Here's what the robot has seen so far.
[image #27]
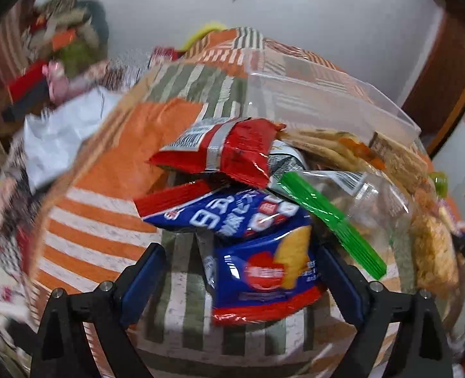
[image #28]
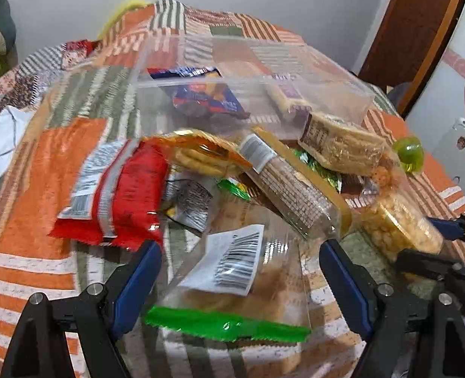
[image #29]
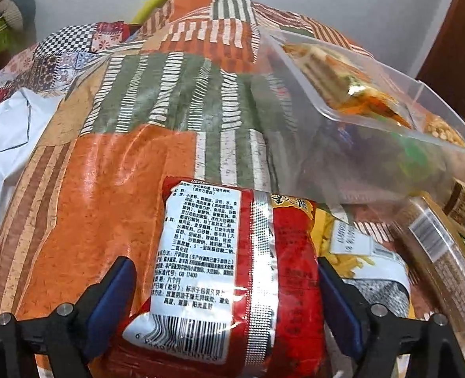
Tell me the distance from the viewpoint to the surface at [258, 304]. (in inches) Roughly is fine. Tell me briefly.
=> The depth of the surface at [258, 304] is 3 in.
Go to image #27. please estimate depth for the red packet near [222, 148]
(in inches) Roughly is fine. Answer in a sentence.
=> Seen from the camera, the red packet near [222, 148] lies at a depth of 4 in.
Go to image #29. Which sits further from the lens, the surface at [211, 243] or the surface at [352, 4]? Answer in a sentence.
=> Between the surface at [352, 4] and the surface at [211, 243], the one lying at greater depth is the surface at [352, 4].
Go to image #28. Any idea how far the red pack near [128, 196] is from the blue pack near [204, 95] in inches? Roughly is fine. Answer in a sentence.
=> The distance separating the red pack near [128, 196] and the blue pack near [204, 95] is roughly 4 in.
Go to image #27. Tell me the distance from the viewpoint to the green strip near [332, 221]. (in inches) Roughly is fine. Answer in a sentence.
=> The green strip near [332, 221] lies at roughly 4 in from the camera.
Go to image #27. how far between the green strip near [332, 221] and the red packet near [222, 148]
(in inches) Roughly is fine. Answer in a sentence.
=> From the green strip near [332, 221] to the red packet near [222, 148] it is 3 in.
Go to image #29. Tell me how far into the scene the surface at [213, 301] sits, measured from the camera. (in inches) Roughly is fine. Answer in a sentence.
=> From where the picture was taken, the surface at [213, 301] is about 3 in away.
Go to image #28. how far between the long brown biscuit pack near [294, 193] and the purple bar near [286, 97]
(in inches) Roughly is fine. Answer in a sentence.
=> The long brown biscuit pack near [294, 193] and the purple bar near [286, 97] are 4 in apart.
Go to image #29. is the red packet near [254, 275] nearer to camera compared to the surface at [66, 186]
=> yes
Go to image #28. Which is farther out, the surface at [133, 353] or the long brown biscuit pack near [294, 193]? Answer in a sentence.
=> In terms of distance to the camera, between the surface at [133, 353] and the long brown biscuit pack near [294, 193] the larger belongs to the long brown biscuit pack near [294, 193].
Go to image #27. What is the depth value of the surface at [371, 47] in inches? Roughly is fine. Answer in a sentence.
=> The distance between the lens and the surface at [371, 47] is 44 in.
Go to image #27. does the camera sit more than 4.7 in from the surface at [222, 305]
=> no
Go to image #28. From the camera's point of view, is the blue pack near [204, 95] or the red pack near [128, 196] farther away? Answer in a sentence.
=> In terms of distance to the camera, between the red pack near [128, 196] and the blue pack near [204, 95] the larger belongs to the blue pack.
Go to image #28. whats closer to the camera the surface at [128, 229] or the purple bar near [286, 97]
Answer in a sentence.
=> From the camera's viewpoint, the closer of the surface at [128, 229] and the purple bar near [286, 97] is the surface at [128, 229].
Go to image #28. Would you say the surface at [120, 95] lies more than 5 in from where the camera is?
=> yes
